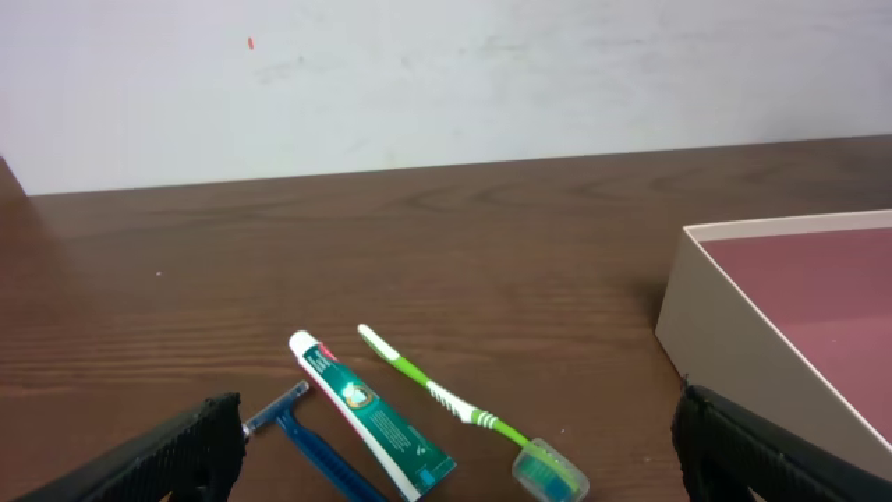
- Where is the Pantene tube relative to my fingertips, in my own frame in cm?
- left: 2 cm / down: 14 cm / forward: 10 cm
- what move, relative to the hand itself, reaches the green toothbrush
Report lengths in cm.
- right: 5 cm / down: 14 cm / forward: 9 cm
